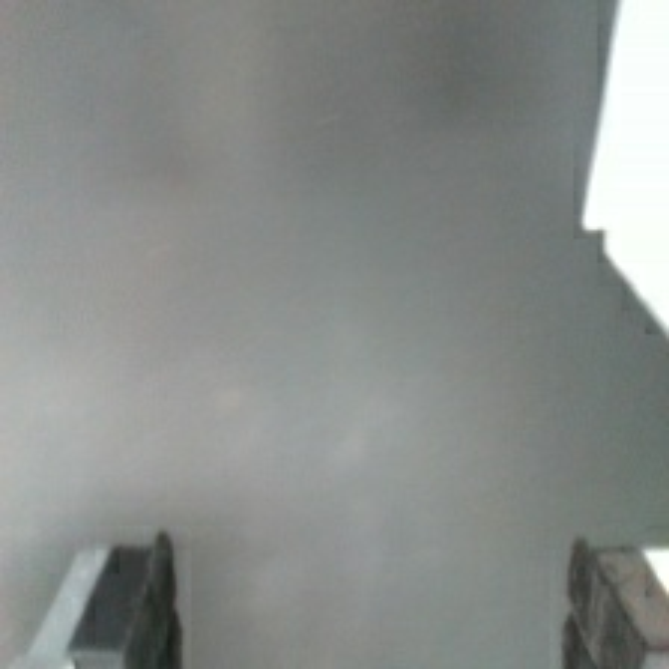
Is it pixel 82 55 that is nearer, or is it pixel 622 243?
pixel 82 55

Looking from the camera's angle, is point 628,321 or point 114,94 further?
point 628,321

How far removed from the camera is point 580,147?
0.117 m

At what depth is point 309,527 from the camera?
5.52 inches

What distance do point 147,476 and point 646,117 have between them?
0.139 m

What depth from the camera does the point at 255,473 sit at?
0.133 meters

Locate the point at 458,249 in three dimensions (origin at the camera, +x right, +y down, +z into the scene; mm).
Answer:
(31, -12, 121)

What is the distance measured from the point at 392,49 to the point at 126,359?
78 millimetres

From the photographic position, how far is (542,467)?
0.143 metres

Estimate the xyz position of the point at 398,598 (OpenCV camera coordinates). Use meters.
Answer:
(0.019, 0.049, 0.152)

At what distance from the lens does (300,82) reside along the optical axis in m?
0.106

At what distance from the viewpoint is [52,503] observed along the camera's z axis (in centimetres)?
12.8

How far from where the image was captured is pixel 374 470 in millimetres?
137

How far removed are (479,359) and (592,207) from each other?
0.117ft

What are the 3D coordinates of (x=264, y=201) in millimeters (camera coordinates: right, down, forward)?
(-18, -17, 112)

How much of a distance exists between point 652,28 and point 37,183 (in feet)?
0.469

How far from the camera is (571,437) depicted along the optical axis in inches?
5.57

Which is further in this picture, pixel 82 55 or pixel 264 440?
pixel 264 440

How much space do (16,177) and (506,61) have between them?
0.111m

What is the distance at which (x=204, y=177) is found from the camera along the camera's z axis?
109 mm

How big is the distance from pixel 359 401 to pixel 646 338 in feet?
0.271
